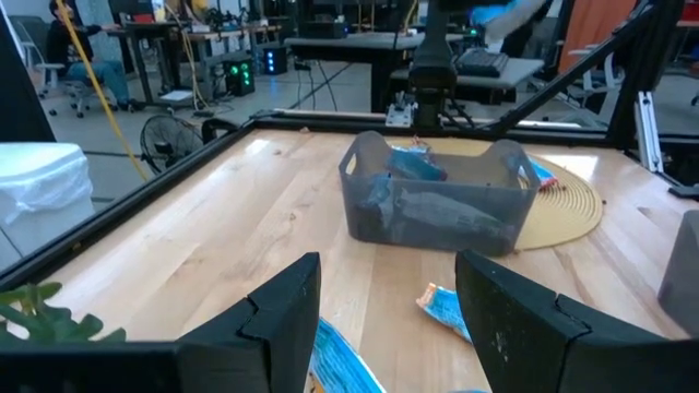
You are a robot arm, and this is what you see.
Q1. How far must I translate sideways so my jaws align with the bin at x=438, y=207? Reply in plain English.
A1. Just about 0.074 m to the right.

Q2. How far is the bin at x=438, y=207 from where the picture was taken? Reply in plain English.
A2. Roughly 0.348 m from the viewpoint.

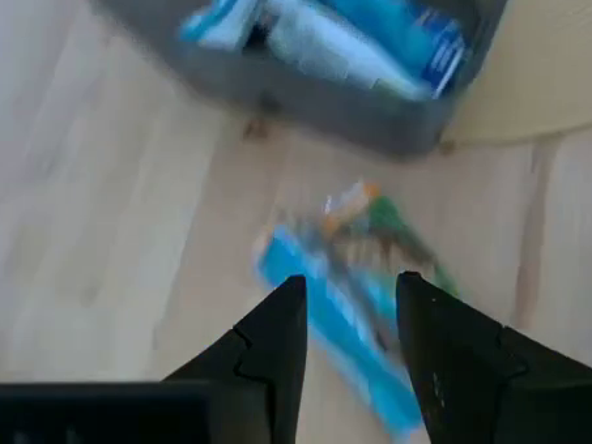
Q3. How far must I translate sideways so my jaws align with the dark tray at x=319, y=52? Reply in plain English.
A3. Just about 0.005 m to the left.

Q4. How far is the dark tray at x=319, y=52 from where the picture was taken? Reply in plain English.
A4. Roughly 0.248 m from the viewpoint.

